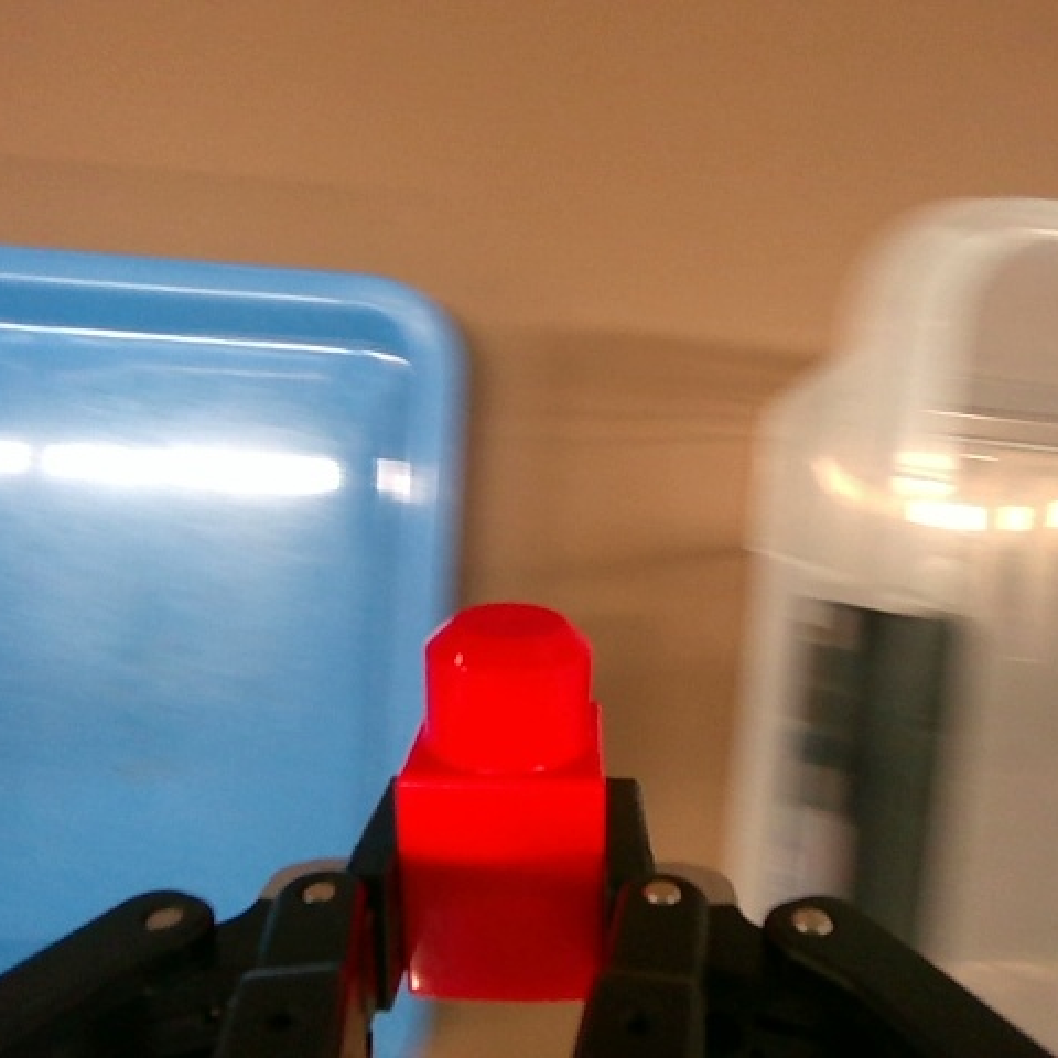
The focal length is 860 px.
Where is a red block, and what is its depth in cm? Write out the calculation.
Position in the image: (501, 787)
Edges: (501, 605), (501, 997)
Span in the image = 997 - 605 = 392 px
True span: about 6.0 cm
Distance from the camera = focal length * true span / span in the image = 860 * 6.0 / 392 = 13.2 cm
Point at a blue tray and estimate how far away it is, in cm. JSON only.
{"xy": [153, 486], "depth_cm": 35.3}
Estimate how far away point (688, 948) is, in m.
0.104
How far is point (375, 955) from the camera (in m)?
0.123
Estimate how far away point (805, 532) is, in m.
0.310
